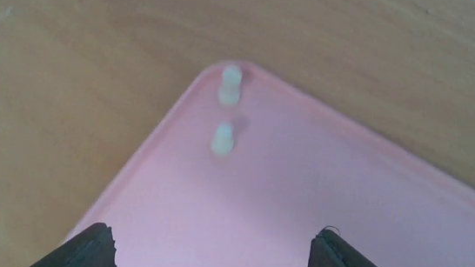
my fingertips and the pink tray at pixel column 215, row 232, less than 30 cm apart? Yep.
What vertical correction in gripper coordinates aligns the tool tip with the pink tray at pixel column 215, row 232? 8.6 cm down.
